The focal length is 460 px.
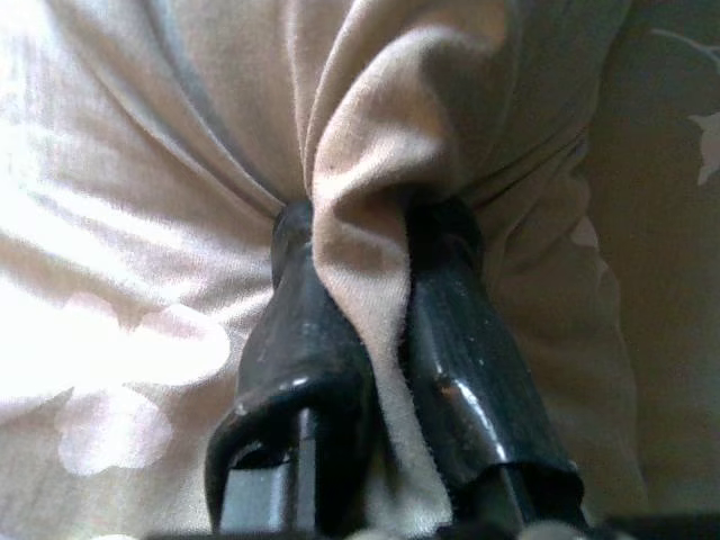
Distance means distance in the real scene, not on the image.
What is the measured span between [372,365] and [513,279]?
0.056 meters

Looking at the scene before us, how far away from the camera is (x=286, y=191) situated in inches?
3.32

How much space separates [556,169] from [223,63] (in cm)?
7.4

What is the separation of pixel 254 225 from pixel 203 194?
0.012m

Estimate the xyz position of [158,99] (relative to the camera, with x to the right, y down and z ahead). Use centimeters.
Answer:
(-3.7, -3.0, 8.1)

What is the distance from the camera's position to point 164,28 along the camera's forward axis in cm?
7.5

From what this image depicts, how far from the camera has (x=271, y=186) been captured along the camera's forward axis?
0.084 meters

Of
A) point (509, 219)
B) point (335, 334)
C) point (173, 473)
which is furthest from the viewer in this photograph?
point (509, 219)

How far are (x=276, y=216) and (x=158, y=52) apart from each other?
0.113 ft

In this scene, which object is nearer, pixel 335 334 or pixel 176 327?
pixel 335 334

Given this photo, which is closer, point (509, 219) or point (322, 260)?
point (322, 260)

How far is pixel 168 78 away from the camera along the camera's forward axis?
0.258 ft

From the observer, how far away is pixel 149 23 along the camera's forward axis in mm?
75

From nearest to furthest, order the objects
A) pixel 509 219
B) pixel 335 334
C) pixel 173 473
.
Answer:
1. pixel 335 334
2. pixel 173 473
3. pixel 509 219

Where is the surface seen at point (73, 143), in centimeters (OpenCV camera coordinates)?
(-5.7, -2.4, 8.9)

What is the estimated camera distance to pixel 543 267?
0.103m

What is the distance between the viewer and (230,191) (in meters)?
0.088

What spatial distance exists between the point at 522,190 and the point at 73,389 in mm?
97

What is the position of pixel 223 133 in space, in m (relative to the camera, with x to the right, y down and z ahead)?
(-0.025, -0.024, 0.081)

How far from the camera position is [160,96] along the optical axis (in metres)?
0.081

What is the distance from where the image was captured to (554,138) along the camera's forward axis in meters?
0.099

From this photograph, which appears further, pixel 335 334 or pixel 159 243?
pixel 159 243
